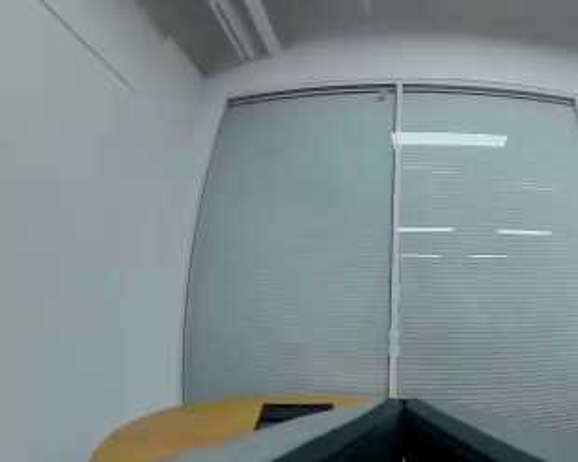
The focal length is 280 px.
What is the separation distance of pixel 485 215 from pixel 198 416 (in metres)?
1.43

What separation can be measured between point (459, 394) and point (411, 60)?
191.2 centimetres

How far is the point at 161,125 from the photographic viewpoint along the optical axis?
5.715ft

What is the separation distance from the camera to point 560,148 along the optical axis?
1.03 meters

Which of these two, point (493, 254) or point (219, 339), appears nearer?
point (493, 254)

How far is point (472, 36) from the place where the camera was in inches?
56.94

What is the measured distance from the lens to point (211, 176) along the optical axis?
176.9 cm

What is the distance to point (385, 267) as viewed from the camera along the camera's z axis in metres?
1.22

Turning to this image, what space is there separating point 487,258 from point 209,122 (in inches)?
72.43

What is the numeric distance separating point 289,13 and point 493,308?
8.254 ft

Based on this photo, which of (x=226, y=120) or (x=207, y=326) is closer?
(x=207, y=326)

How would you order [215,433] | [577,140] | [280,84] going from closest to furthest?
1. [215,433]
2. [577,140]
3. [280,84]

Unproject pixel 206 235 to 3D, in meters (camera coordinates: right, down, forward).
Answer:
(-0.460, 0.022, 1.651)

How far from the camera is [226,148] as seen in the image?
1.80 metres

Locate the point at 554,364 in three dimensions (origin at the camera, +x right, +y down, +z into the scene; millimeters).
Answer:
(1131, 597, 774)

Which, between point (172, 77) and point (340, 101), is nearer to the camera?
point (340, 101)

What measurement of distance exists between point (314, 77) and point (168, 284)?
1.48 metres

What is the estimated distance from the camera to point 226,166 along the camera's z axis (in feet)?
5.73

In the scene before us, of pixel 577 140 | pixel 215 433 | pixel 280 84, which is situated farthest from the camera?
pixel 280 84

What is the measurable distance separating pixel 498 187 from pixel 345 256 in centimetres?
84.4

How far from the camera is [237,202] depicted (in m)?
1.64

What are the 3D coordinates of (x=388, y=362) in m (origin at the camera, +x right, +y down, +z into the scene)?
(0.404, 0.579, 1.092)

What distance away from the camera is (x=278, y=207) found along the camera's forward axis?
1525mm
